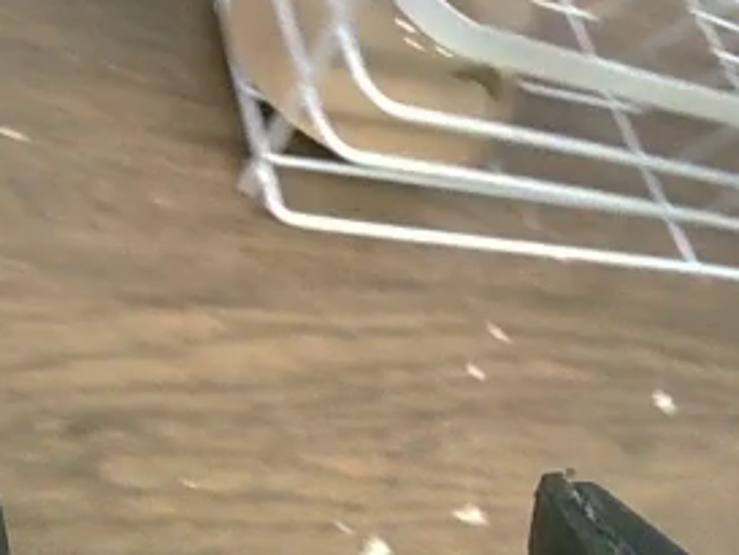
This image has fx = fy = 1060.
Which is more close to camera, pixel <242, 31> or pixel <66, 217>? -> Between pixel <66, 217> and pixel <242, 31>, the nearer to the camera turns out to be pixel <66, 217>.
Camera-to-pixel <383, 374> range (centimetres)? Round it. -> From the lens, pixel <383, 374> is about 35 cm away.
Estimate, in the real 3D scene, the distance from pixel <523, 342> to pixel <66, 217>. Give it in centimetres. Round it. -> The 3D distance between pixel <523, 342> and pixel <66, 217> comes to 17 cm.
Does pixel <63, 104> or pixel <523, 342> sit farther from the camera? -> As for pixel <63, 104> and pixel <523, 342>, the farther away is pixel <523, 342>.
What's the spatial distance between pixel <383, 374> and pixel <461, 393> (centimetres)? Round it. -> The estimated distance from pixel <461, 393> to pixel <383, 374> is 3 cm.
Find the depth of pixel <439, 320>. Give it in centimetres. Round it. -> The scene depth at pixel <439, 320> is 37 cm.
